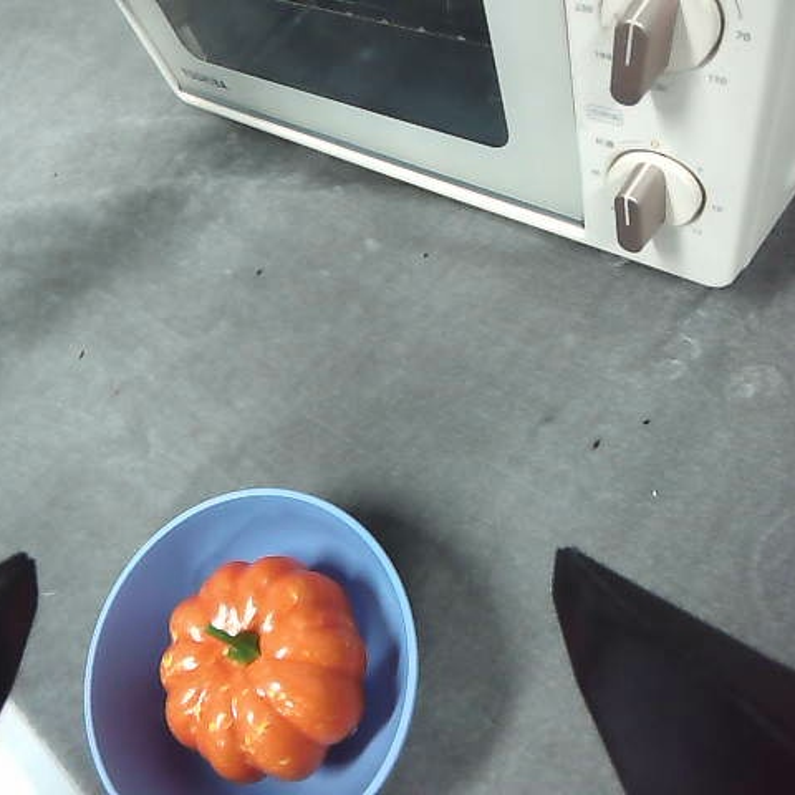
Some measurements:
**Picture this frame reflected across its vertical center line. On which side of the orange pumpkin at x=265, y=686, right or left, does the cream-white steamer at x=529, y=100 land?**
Left.

**If the camera were centred on the cream-white steamer at x=529, y=100 and should pan to centre the orange pumpkin at x=265, y=686, which pan direction would be an error, right or left?**
Right.

**Should the operator aim the camera further right or left to frame the blue bowl at x=123, y=664 in the middle?**
Left.

**Starting at the middle of the photo, does the path to the blue bowl at x=123, y=664 head towards or away from the left border?**
Towards.

